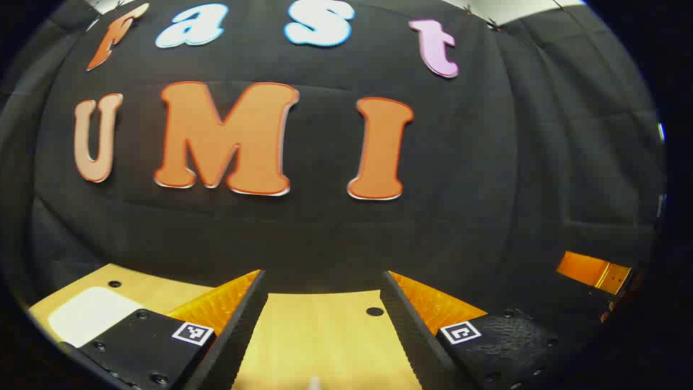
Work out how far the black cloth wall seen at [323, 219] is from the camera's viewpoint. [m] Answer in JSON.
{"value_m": 0.522}

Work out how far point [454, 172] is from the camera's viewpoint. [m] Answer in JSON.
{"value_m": 0.510}

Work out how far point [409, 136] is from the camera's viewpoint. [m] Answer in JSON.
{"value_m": 0.503}

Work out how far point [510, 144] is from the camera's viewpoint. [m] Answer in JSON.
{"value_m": 0.506}

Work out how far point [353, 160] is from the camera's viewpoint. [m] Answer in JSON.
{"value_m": 0.505}

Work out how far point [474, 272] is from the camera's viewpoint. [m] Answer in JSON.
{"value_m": 0.546}

